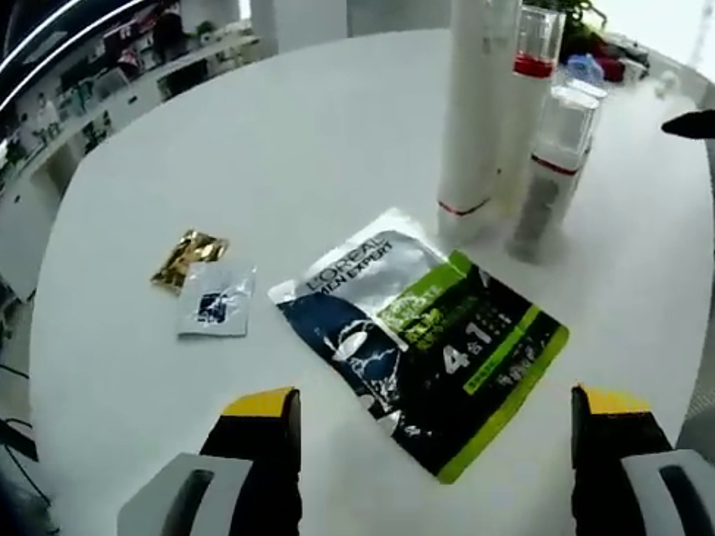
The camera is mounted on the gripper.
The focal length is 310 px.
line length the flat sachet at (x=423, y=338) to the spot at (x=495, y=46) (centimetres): 16.3
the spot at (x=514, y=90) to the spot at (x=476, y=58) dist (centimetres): 5.8
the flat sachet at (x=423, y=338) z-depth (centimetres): 17.1
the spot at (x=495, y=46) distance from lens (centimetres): 11.2
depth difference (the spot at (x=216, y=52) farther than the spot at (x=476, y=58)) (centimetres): 160.6
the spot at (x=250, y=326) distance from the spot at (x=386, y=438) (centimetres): 11.1
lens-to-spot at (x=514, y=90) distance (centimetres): 15.3
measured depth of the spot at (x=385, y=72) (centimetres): 53.3
